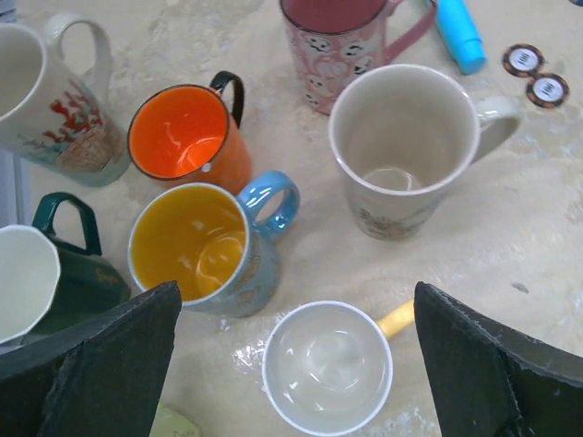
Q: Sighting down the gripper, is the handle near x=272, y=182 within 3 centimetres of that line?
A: nope
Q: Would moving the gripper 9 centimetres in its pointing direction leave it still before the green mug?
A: nope
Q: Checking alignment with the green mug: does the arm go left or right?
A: left
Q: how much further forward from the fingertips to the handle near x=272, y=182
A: around 13.2 centimetres
